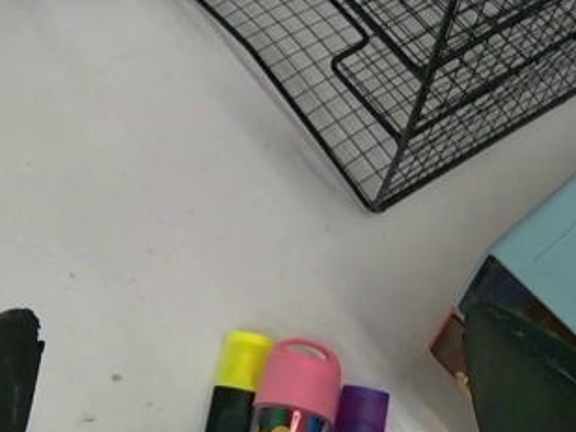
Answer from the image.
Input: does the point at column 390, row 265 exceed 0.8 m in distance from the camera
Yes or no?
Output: no
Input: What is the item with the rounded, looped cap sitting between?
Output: It is between an item with a yellow end and an item with a purple end.
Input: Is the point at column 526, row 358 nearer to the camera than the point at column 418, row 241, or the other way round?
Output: the point at column 526, row 358
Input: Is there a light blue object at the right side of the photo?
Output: Yes, there is a light blue, box-like object at the right side.
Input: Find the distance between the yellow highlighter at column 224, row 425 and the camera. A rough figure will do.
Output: 0.39 m
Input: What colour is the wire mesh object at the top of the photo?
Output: The wire mesh object is black.
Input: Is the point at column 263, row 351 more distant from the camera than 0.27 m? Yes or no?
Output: yes
